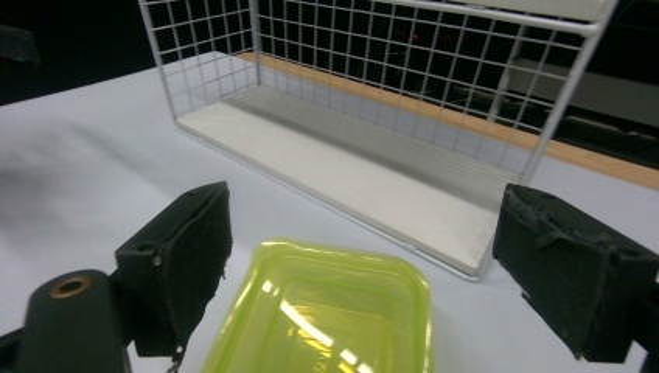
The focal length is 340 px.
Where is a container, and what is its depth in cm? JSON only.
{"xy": [334, 319], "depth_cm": 23.8}
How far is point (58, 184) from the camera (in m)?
0.346
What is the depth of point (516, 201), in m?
0.083
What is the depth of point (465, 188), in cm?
33.9
